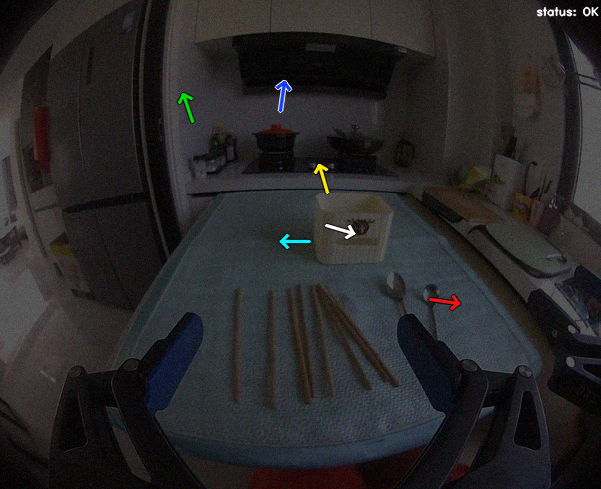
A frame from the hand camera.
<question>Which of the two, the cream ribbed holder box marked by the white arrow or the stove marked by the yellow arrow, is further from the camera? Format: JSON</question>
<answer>{"estimate": "stove"}</answer>
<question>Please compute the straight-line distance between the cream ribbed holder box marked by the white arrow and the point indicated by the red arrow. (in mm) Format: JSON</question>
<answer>{"estimate_mm": 273}</answer>
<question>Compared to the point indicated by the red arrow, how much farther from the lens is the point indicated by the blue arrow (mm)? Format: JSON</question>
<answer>{"estimate_mm": 704}</answer>
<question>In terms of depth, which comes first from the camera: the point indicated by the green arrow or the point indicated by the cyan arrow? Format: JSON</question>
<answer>{"estimate": "point indicated by the cyan arrow"}</answer>
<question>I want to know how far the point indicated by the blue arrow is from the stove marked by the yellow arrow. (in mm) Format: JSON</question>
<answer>{"estimate_mm": 575}</answer>
